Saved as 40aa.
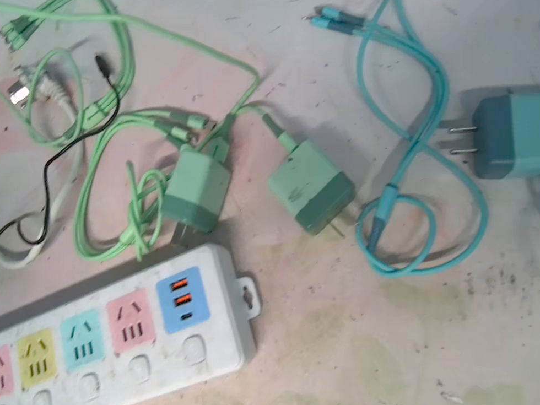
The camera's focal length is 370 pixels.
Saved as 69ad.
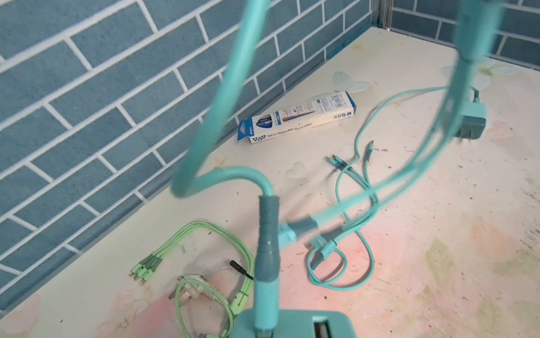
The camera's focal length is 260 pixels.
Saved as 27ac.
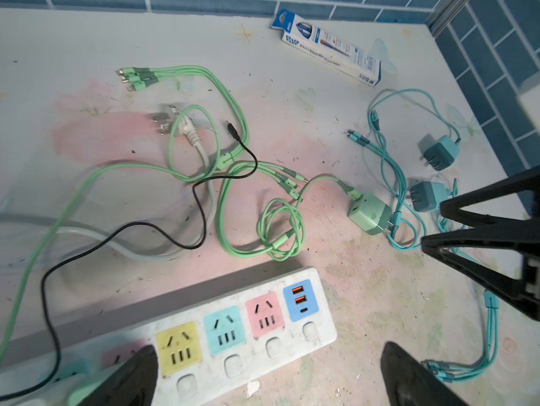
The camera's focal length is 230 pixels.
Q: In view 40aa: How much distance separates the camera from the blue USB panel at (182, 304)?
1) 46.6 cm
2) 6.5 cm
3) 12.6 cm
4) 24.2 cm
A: 4) 24.2 cm
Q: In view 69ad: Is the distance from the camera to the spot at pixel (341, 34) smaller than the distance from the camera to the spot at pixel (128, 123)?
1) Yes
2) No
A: 2) No
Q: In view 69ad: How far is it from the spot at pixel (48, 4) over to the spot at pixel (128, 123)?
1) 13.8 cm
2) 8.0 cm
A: 1) 13.8 cm
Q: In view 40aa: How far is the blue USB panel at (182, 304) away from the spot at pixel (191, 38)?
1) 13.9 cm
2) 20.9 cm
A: 2) 20.9 cm
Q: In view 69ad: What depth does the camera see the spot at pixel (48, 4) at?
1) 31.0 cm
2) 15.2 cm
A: 1) 31.0 cm
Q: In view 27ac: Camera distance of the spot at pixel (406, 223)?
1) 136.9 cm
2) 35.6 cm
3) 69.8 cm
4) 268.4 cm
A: 2) 35.6 cm
